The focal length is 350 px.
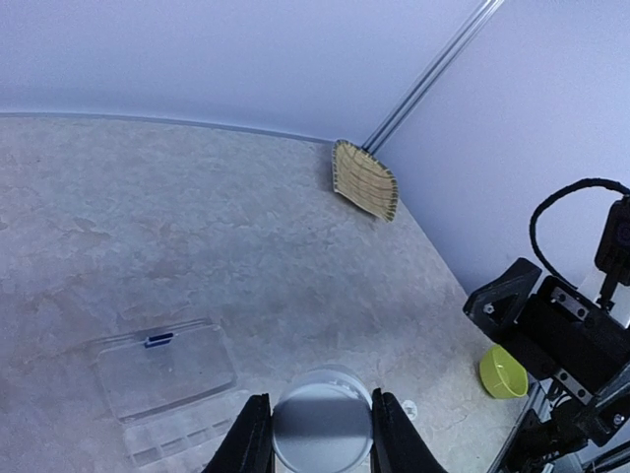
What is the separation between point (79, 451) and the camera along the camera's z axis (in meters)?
0.193

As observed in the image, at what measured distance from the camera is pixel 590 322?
0.180 metres

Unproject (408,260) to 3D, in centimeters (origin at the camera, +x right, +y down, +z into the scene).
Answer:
(17.3, 4.4, 64.1)

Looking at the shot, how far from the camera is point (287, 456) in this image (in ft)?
0.272

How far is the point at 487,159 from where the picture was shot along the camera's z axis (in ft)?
2.347

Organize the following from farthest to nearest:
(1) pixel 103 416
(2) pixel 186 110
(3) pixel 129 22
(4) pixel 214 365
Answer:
(2) pixel 186 110 > (3) pixel 129 22 > (4) pixel 214 365 > (1) pixel 103 416

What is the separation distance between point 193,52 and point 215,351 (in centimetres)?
43.5

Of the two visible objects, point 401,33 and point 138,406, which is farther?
point 401,33

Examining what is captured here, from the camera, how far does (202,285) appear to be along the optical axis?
0.369m

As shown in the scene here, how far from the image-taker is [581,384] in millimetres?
175

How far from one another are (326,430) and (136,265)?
317 millimetres

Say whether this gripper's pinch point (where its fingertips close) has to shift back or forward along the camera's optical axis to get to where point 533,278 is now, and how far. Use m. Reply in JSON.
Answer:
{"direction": "forward", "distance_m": 0.124}

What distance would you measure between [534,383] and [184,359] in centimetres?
72.8

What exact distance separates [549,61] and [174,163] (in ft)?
2.532

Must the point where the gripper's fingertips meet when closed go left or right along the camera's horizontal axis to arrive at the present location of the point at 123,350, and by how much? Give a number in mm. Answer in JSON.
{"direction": "left", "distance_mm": 177}

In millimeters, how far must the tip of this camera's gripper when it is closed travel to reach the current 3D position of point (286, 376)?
279

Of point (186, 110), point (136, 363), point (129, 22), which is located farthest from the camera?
point (186, 110)

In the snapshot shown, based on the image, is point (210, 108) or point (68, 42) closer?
point (68, 42)

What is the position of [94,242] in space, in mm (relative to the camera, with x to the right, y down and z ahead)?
(-235, 6, 319)

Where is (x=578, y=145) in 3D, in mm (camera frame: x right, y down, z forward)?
(541, -189, 559)

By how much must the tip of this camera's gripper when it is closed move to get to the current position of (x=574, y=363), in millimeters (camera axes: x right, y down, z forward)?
(178, 37, 90)

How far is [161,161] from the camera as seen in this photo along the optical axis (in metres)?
0.451

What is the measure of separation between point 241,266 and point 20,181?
29.6 cm

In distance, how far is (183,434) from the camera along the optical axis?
25.5 cm

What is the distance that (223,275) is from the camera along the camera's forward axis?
394 mm

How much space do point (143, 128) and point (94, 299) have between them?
0.295 metres

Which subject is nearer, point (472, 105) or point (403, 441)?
point (403, 441)
